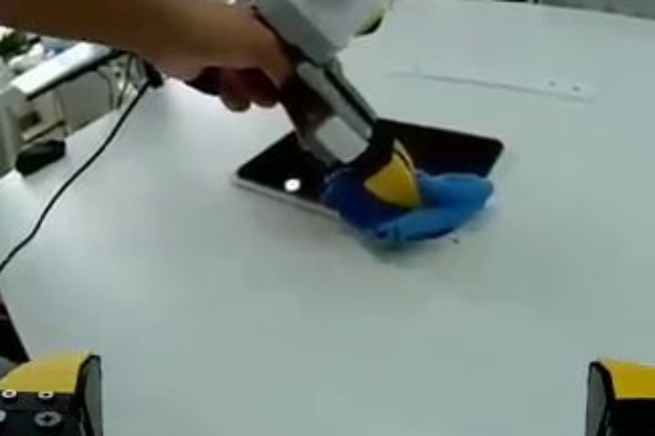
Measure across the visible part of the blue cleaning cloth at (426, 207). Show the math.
Actual size ≈ 10.8 cm
Edge pixels: (334, 207), (482, 207)
Size in pixels = 482 - 334 = 148 px
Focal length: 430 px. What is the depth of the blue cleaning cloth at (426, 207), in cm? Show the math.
Distance from the camera = focal length · actual size / size in pixels = 430 · 10.8 / 148 = 31.4 cm
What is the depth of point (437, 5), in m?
1.079
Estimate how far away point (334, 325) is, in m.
0.245
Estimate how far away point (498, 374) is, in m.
0.192
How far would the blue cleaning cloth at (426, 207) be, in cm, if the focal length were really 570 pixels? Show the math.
Distance from the camera = focal length · actual size / size in pixels = 570 · 10.8 / 148 = 41.6 cm
